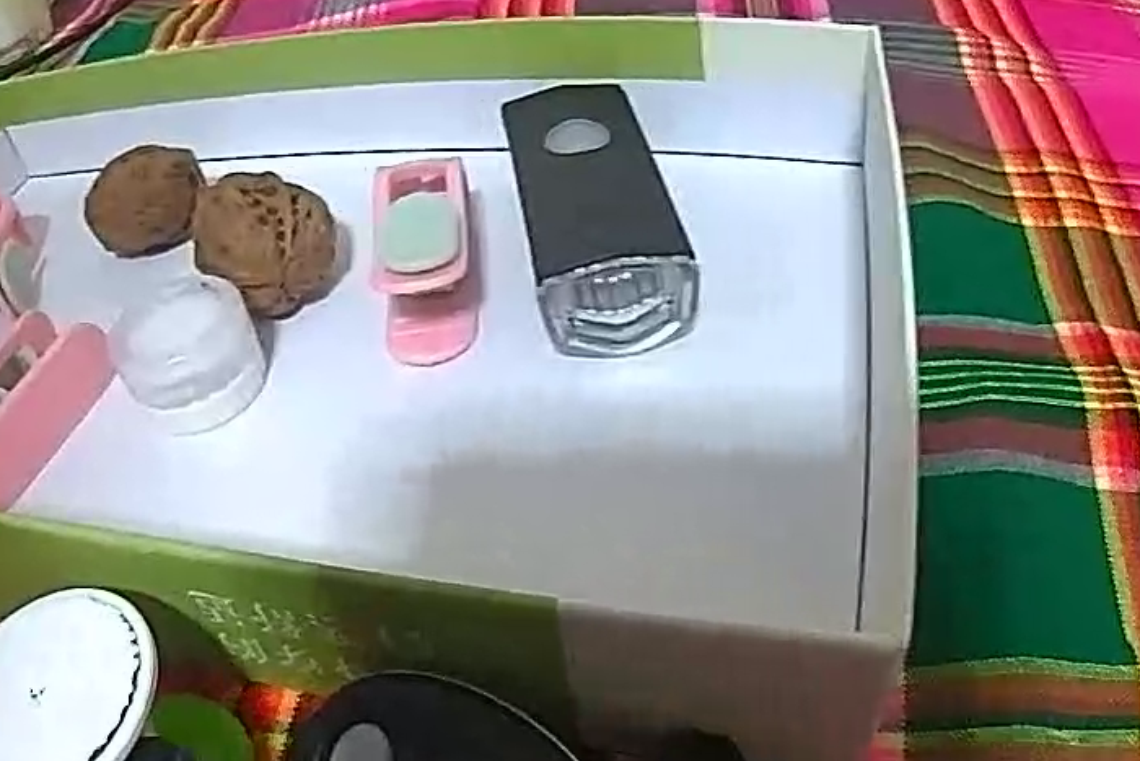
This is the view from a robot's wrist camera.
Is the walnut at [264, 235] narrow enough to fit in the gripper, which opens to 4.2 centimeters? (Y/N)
Y
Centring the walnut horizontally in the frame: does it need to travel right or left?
right
